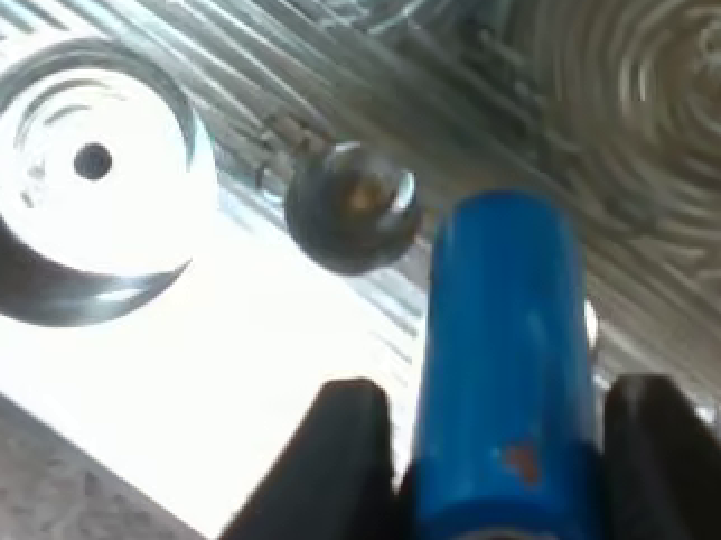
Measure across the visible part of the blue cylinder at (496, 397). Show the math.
True size ≈ 1.5 cm
Edge pixels: (419, 397), (594, 397)
Size in pixels = 594 - 419 = 175 px
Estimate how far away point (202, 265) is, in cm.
18.5
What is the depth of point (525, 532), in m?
0.10
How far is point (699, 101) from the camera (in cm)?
18.3
